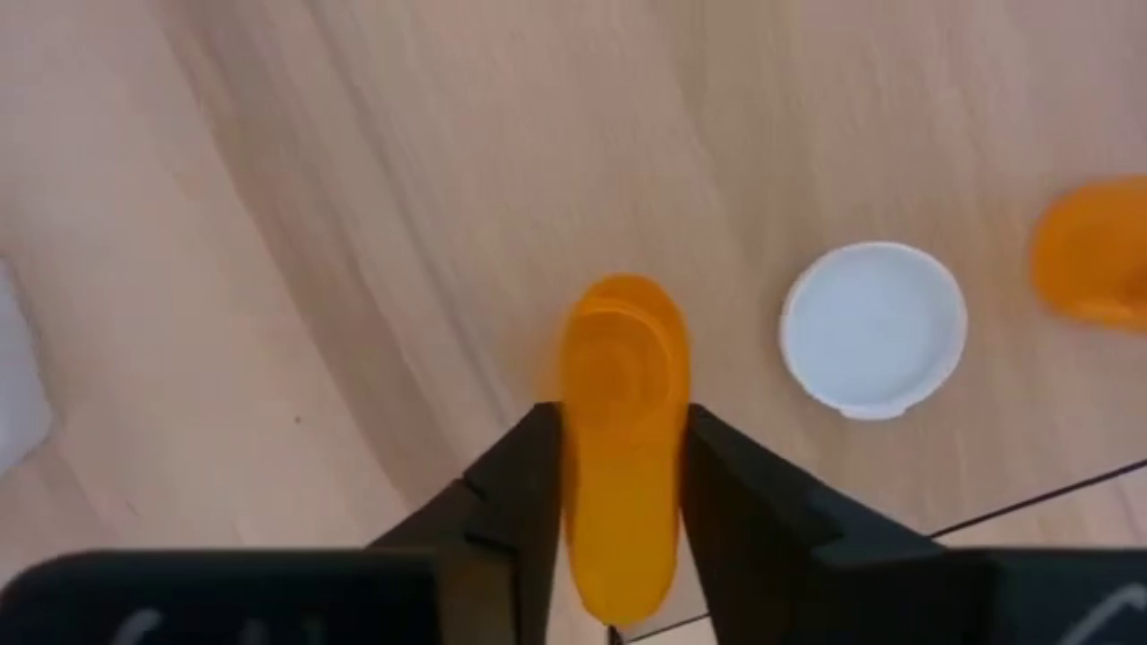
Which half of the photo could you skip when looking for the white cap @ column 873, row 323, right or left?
left
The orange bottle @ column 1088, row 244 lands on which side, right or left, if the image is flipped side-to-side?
left
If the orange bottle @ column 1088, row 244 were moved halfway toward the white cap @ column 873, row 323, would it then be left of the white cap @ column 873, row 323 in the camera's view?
no
